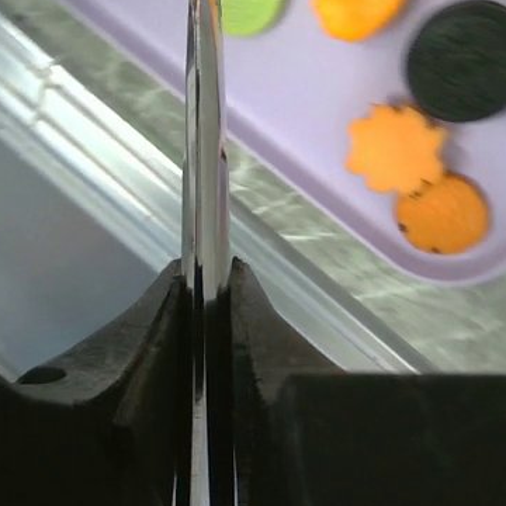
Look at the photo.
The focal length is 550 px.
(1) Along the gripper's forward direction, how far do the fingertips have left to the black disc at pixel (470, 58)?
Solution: Roughly 8.9 cm.
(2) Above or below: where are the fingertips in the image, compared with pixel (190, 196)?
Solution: Below.
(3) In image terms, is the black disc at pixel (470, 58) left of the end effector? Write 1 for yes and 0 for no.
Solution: 0
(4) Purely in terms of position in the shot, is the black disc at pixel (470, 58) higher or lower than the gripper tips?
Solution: Higher.
